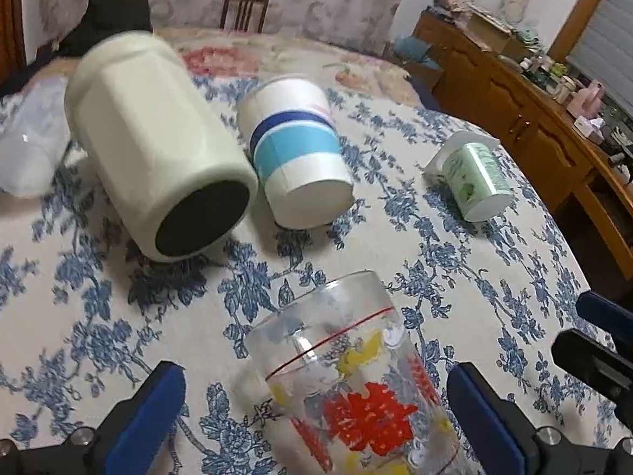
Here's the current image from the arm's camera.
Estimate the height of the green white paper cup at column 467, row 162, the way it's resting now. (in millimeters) The green white paper cup at column 467, row 162 stands 52 mm high.
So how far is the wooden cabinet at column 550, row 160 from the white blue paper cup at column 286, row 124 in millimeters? A string stretched from the wooden cabinet at column 550, row 160 to the white blue paper cup at column 286, row 124 would measure 1339 mm.
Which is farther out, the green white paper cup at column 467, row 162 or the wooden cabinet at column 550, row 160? Between the green white paper cup at column 467, row 162 and the wooden cabinet at column 550, row 160, the greater distance from the camera belongs to the wooden cabinet.
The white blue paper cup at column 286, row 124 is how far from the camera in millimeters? Judging by eye, the white blue paper cup at column 286, row 124 is 180 mm from the camera.
